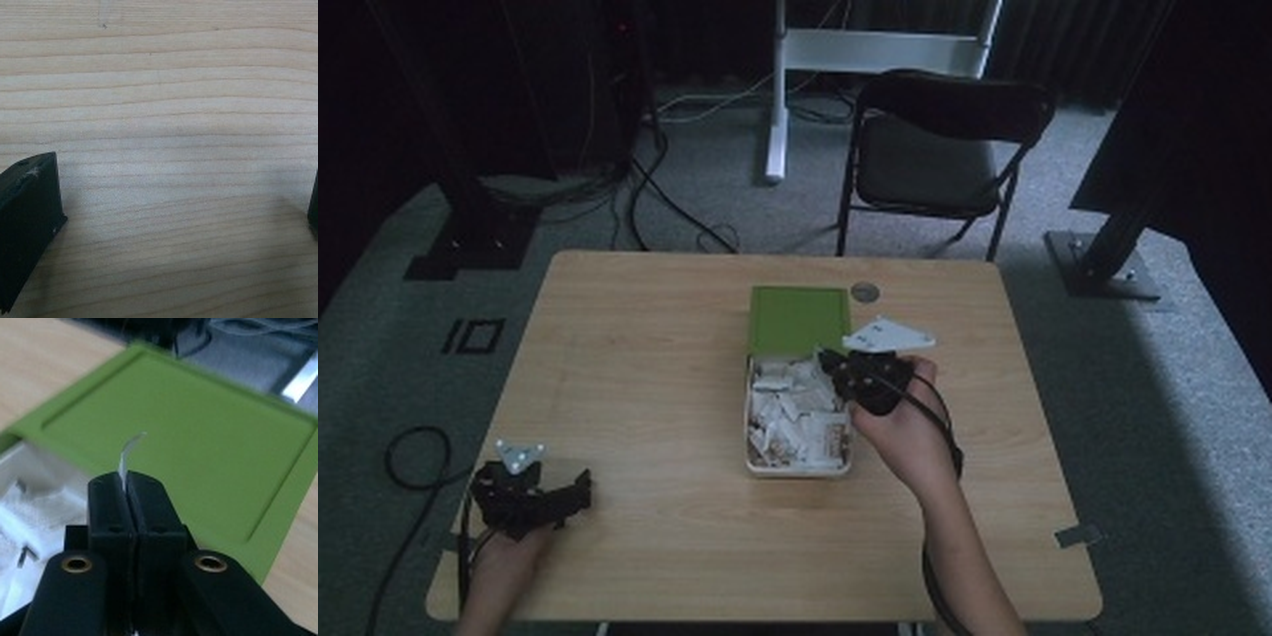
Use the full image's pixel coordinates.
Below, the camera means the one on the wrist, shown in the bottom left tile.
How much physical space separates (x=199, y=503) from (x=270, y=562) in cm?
3.9

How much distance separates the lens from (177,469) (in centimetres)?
19.2

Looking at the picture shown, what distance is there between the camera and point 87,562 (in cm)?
7.2

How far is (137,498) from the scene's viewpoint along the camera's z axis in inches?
3.77

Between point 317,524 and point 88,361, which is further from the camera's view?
point 88,361

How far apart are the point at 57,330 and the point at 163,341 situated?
3.852ft

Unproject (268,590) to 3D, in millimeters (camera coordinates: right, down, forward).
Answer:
(80, 85, 301)

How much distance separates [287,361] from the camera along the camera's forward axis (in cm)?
180.7

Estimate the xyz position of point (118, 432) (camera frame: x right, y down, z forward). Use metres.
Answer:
(-0.022, -0.024, 0.204)

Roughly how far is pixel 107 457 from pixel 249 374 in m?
1.618

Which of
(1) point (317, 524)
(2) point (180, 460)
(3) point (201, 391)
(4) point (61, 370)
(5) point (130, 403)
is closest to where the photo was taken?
(2) point (180, 460)

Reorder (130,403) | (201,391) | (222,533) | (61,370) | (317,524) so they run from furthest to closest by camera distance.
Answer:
1. (61,370)
2. (317,524)
3. (201,391)
4. (130,403)
5. (222,533)

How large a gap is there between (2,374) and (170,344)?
4.272 ft

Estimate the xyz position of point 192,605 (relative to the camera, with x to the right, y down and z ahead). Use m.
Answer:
(0.006, 0.024, 0.070)

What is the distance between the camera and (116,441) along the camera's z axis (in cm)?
19.9

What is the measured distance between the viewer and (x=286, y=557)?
12.77 inches

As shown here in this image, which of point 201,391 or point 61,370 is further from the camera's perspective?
point 61,370

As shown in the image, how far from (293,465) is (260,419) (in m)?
0.039

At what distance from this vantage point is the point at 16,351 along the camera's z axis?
47.0cm

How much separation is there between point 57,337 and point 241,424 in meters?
0.372

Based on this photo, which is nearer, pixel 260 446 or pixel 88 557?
pixel 88 557

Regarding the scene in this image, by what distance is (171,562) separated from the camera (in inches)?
3.22

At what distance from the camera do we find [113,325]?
1631 millimetres
